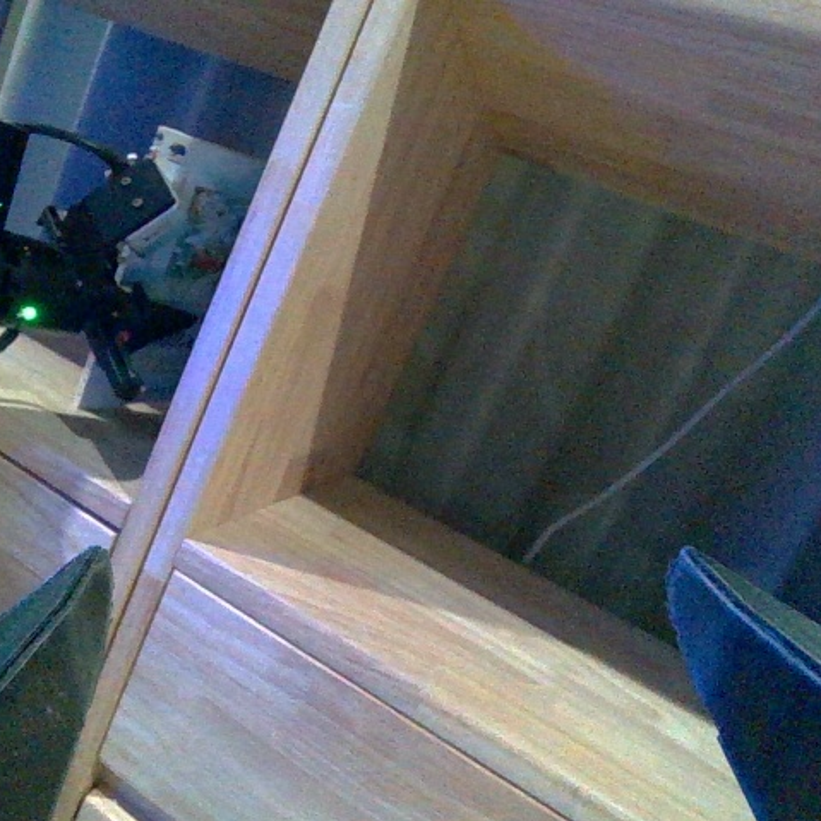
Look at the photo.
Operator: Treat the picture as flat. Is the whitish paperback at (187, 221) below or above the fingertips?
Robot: Above.
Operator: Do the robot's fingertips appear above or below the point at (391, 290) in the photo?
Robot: Below.
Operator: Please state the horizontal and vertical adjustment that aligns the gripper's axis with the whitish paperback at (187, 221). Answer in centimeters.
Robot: Left by 10cm, down by 4cm.
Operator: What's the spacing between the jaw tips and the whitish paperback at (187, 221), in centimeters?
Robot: About 40cm.
